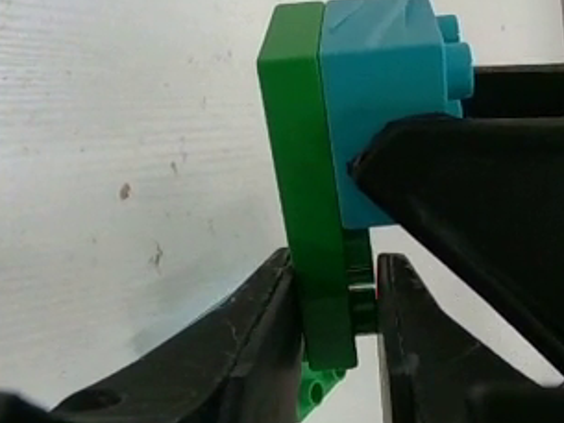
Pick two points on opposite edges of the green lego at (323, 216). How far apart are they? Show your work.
True size ≈ 6.9 cm
Edges: (288, 6), (349, 367)
Apparent size = √((349 − 288)² + (367 − 6)²) = 366 px
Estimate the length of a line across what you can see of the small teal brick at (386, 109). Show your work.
True size ≈ 2.2 cm
Edges: (328, 117), (460, 101)
Apparent size = √((460 − 328)² + (117 − 101)²) = 133 px
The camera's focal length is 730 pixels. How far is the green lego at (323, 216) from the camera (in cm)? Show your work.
Depth = focal length × true size / apparent size = 730 × 6.9 / 366 = 13.8 cm
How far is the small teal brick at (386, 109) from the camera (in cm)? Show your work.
Depth = focal length × true size / apparent size = 730 × 2.2 / 133 = 12.1 cm
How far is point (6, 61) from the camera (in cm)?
21.2
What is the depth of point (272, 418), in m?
0.090
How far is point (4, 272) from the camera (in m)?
0.207
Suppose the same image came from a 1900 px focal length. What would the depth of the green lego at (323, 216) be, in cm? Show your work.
Depth = focal length × true size / apparent size = 1900 × 6.9 / 366 = 35.8 cm
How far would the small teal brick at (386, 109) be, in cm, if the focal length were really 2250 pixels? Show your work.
Depth = focal length × true size / apparent size = 2250 × 2.2 / 133 = 37.2 cm
